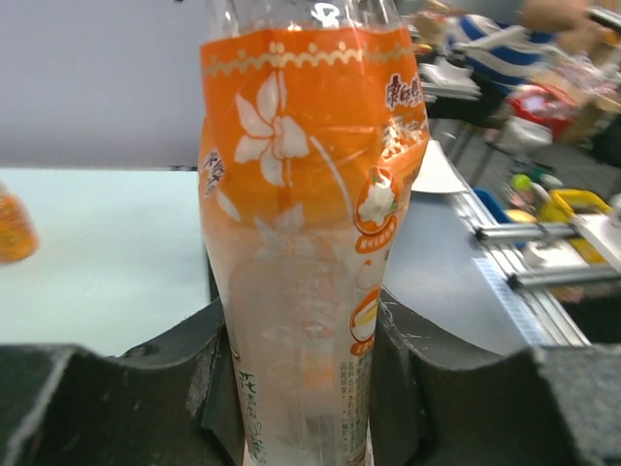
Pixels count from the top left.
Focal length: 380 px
The bottle at 310,194 vs the spot at pixel 446,322, which is nearer the lens? Reply in plain English.
Answer: The bottle at 310,194 is nearer.
The spot at pixel 590,58 vs the spot at pixel 192,192: is the first one nearer the camera? (Y/N)
Answer: N
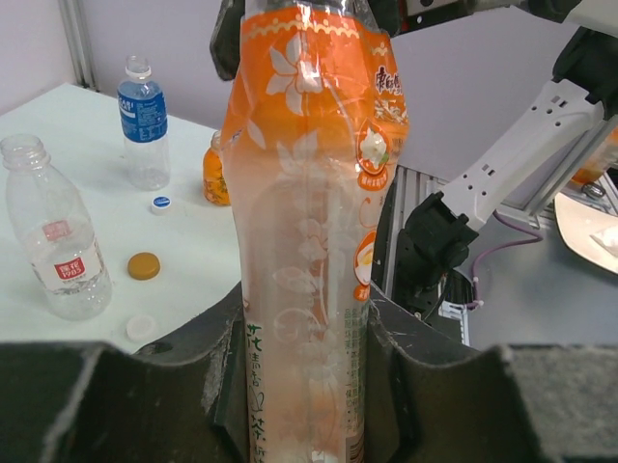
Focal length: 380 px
The white cap at 140,327 vs the table at 183,246, which is nearer the lens? Reply in plain English.
Answer: The white cap is nearer.
The blue-topped cap at 159,203 vs the orange cap at 144,265: is the first one nearer the camera? (Y/N)
Answer: N
